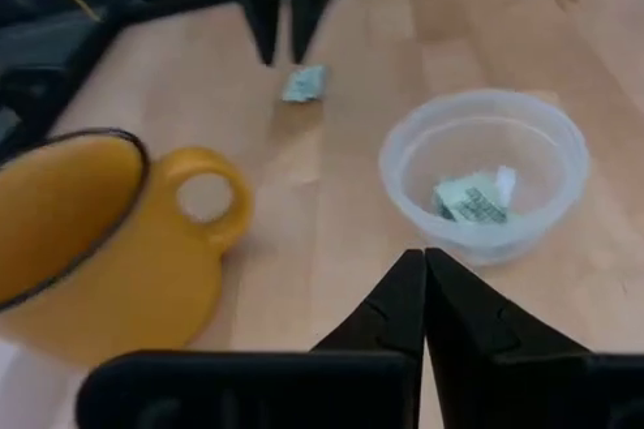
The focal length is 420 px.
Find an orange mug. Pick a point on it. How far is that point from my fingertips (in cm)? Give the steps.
Where the fingertips would meet: at (423, 272), depth ≈ 11.0 cm
Orange mug: at (91, 264), depth ≈ 17.3 cm
Ahead = object depth − fingertip depth = 17.3 − 11.0 = 6.3 cm
Right of the fingertips ≈ -13.2 cm
Down from the fingertips ≈ 0.8 cm
Distance = √(ahead² + right² + down²) = √(6.3² + (-13.2)² + 0.8²) = 14.6 cm
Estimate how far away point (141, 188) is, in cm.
19.3
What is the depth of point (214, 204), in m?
0.32
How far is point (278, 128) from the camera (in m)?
0.36
